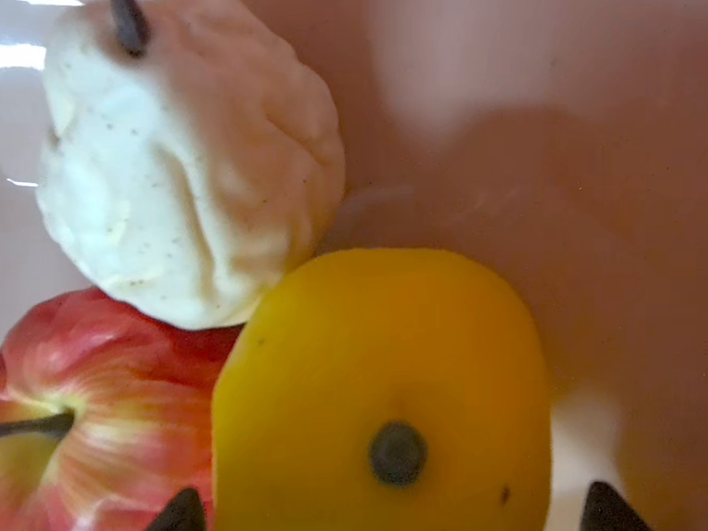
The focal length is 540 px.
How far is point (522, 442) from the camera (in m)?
0.072
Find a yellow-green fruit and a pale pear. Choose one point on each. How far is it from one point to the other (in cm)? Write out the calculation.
Yellow-green fruit: at (375, 406), depth: about 7.0 cm
Pale pear: at (186, 157), depth: about 8.6 cm
Gap across the image: about 4.4 cm
Depth gap = 8.6 - 7.0 = 1.6 cm
Distance = sqrt(gap across the image^2 + depth gap^2) = sqrt(4.4^2 + 1.6^2) = 4.7 cm
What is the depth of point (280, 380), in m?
0.077
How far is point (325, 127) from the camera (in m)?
0.114
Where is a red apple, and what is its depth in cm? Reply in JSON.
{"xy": [78, 446], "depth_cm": 10.8}
